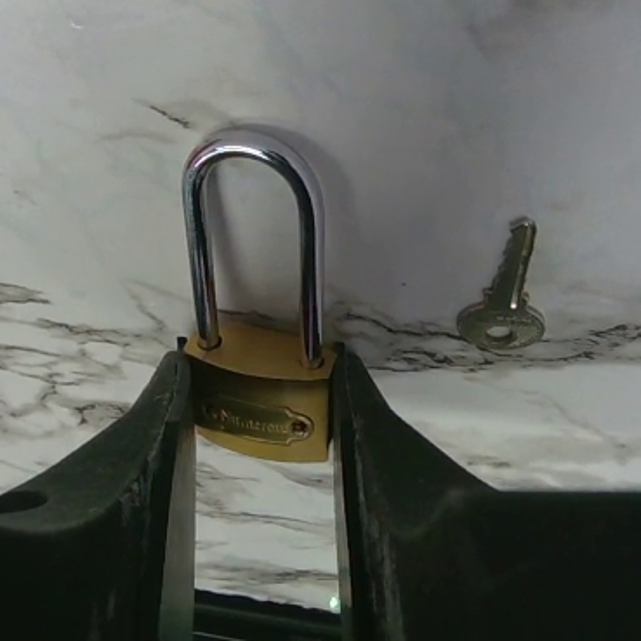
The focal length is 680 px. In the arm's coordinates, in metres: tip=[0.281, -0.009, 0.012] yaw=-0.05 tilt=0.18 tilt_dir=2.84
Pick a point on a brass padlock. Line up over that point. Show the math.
Brass padlock: at (259, 383)
Going straight down, the gripper lands at: (273, 364)
Gap right in the image ≈ 0.000 m
Gap up in the image ≈ 0.011 m, after correcting for the viewing angle (in raw pixels, the point is below the landing spot)
Image right, in the arm's axes = (cos(yaw), sin(yaw)) = (cos(-0.05), sin(-0.05)) = (0.999, -0.050)
Image up, in the arm's axes = (-sin(yaw), cos(yaw)) = (0.050, 0.999)
Move = gap right × image right + gap up × image up = 0.000 × (0.999, -0.050) + 0.011 × (0.050, 0.999) = (0.001, 0.011) m
Target = tip + move = (0.281, -0.009) + (0.001, 0.011) = (0.282, 0.002) m
Length of the move = √(0.001² + 0.011²) = 0.011 m
Lined up before moving (within 0.02 m)? 0.011 < 0.02, so yes
